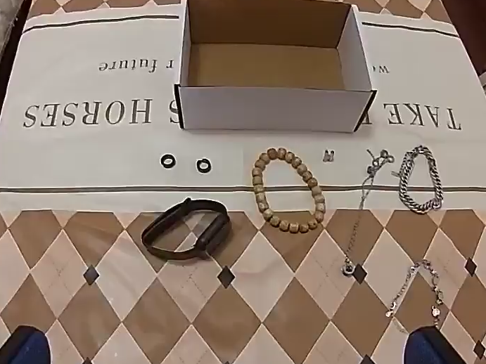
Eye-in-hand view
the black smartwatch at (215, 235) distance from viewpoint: 37.4 cm
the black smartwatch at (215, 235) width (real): 7.4 cm
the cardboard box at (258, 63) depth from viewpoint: 45.6 cm
